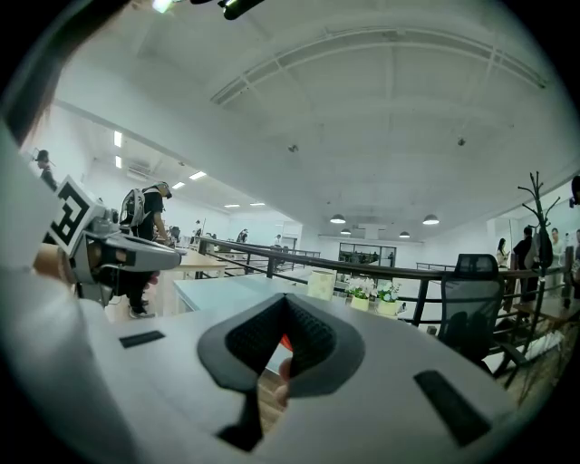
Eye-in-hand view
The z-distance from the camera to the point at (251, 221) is 20.1 ft.
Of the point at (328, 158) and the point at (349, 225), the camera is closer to the point at (328, 158).
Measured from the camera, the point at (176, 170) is 11.9 ft away.
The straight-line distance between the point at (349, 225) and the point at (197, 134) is 21.0 ft.
